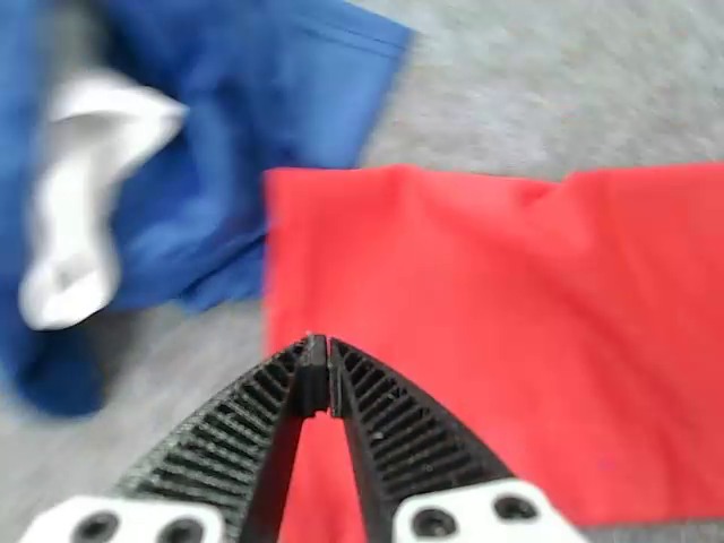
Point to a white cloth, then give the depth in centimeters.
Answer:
(80,203), 17.0 centimeters

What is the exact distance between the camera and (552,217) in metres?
0.229

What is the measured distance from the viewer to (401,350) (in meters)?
0.222

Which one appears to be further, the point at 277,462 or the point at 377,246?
the point at 377,246

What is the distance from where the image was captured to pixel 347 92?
236mm

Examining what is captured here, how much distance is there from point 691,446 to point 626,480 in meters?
0.032

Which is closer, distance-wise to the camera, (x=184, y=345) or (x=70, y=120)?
(x=70, y=120)

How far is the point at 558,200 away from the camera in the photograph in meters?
0.229

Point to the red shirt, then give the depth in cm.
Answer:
[509,317], 22.4 cm

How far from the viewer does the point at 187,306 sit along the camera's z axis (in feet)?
0.711

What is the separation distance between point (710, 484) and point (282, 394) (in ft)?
0.684

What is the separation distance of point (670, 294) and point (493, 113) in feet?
0.362

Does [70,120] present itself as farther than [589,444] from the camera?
No

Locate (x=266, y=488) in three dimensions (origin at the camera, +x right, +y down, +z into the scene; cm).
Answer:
(-1.4, 3.8, 8.8)

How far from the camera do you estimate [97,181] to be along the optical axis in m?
0.173

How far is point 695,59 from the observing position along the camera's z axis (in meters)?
0.237

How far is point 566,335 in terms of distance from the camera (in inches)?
8.79

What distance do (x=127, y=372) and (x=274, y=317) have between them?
0.067 meters

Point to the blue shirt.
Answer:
[226,136]

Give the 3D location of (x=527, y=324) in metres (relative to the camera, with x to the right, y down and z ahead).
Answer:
(0.077, 0.025, 0.224)
